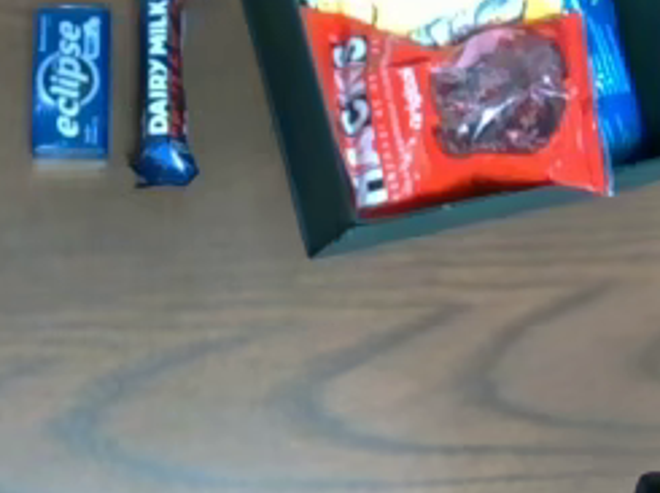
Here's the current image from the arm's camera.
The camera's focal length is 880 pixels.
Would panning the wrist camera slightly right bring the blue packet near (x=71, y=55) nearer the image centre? no
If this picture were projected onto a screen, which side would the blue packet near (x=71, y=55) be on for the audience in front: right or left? left
